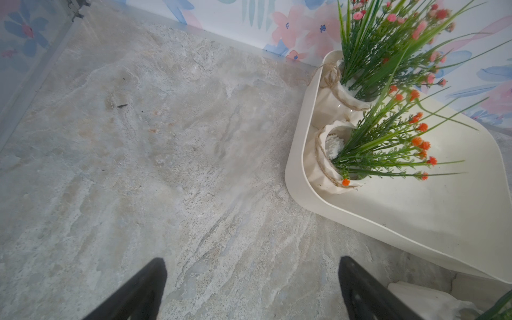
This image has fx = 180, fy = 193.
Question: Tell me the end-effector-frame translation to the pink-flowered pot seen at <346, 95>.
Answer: 0.135 metres to the right; 0.053 metres up; 0.210 metres forward

